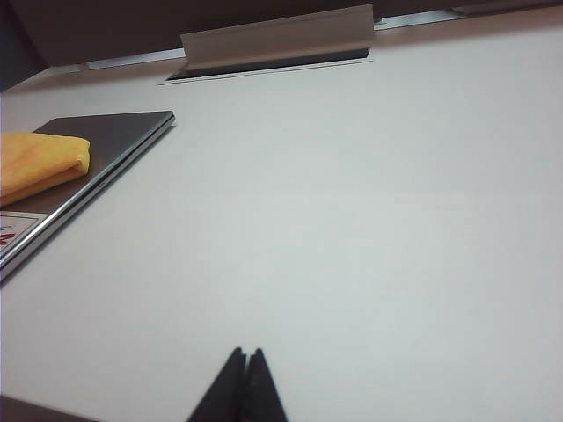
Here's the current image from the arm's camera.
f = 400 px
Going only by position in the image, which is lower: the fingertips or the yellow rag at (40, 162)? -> The fingertips are lower in the image.
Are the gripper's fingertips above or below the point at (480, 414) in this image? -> The gripper's fingertips appear above the point at (480, 414) in the image.
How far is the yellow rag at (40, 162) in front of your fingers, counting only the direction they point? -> The yellow rag at (40, 162): 32cm.
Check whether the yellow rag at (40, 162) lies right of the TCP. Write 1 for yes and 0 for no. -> 0
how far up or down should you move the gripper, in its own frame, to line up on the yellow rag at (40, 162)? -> You'd move 10cm down.
